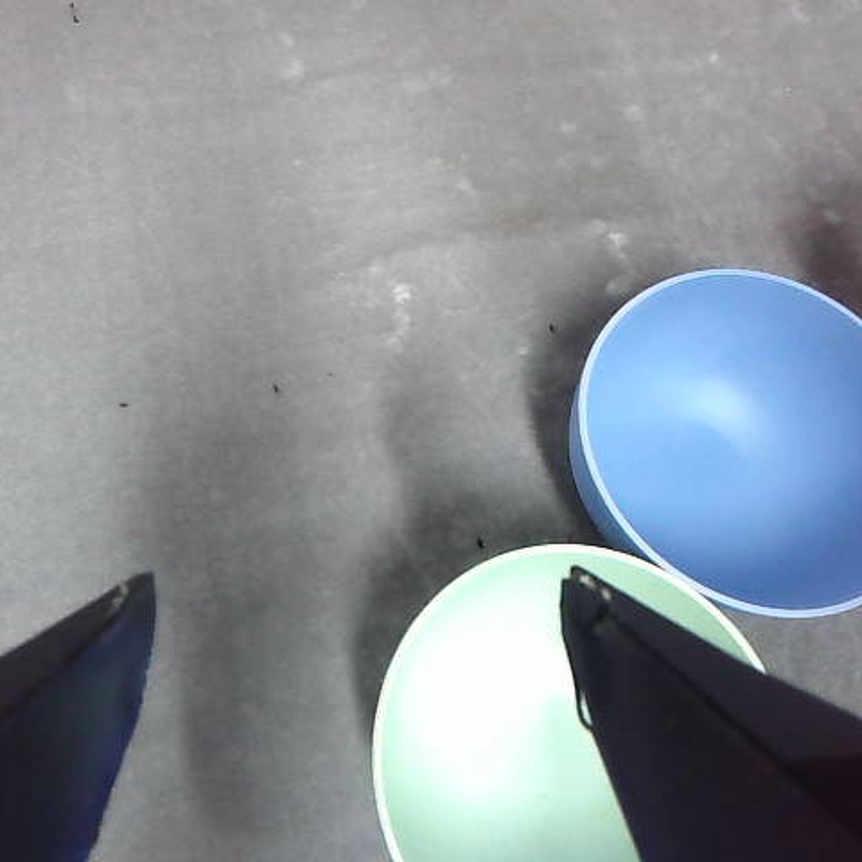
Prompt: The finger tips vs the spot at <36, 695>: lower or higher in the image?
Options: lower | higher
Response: higher

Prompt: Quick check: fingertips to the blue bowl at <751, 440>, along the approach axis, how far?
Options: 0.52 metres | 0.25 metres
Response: 0.25 metres

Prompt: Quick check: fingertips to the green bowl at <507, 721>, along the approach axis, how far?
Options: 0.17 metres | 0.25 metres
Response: 0.17 metres

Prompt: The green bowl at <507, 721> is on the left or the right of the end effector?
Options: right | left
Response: right

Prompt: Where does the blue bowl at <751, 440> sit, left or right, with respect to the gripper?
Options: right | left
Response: right

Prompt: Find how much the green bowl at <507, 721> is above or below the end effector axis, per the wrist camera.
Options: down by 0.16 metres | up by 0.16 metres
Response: down by 0.16 metres

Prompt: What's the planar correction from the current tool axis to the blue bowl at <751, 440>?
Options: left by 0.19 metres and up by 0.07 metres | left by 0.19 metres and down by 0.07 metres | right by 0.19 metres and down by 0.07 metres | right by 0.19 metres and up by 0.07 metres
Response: right by 0.19 metres and down by 0.07 metres

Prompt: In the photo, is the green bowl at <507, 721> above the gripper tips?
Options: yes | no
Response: no

